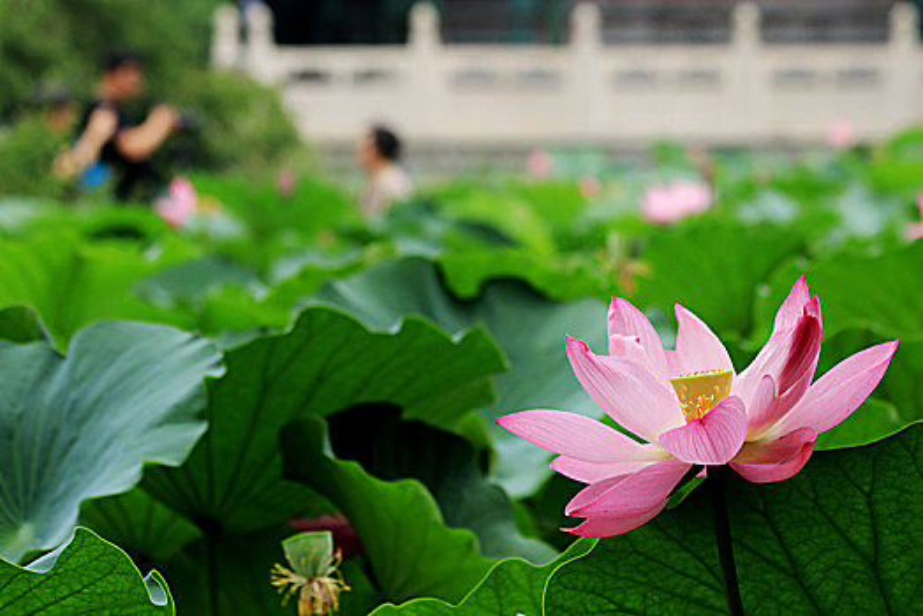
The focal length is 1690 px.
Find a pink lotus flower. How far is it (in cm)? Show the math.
Location: (694, 410)
Edge pixels: (511, 432), (895, 347)
Apparent size = √((895 - 511)² + (432 - 347)²) = 393 px
Actual size ≈ 20.5 cm
Distance from the camera = focal length · actual size / apparent size = 1690 · 20.5 / 393 = 88.2 cm
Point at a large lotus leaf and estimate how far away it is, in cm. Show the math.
Location: (314, 389)
Edge pixels: (148, 488), (483, 333)
Apparent size = √((483 - 148)² + (488 - 333)²) = 369 px
Actual size ≈ 26.1 cm
Distance from the camera = focal length · actual size / apparent size = 1690 · 26.1 / 369 = 119.5 cm
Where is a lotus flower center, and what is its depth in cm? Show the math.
Location: (701, 391)
Edge pixels: (680, 403), (733, 374)
Apparent size = √((733 - 680)² + (403 - 374)²) = 60 px
Actual size ≈ 3.3 cm
Distance from the camera = focal length · actual size / apparent size = 1690 · 3.3 / 60 = 93.0 cm
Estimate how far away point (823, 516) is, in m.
0.912
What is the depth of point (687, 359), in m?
0.956
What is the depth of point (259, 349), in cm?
116.8
